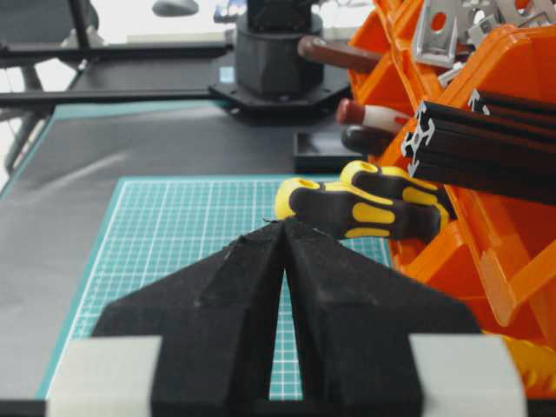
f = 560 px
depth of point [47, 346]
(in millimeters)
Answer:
464 mm.
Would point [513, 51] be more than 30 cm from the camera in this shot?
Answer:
Nope.
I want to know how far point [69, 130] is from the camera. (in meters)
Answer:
0.72 m.
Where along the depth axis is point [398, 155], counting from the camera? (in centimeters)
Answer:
35 cm.
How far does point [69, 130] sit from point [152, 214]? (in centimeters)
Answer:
22 cm.
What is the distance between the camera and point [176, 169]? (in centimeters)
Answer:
65 cm.
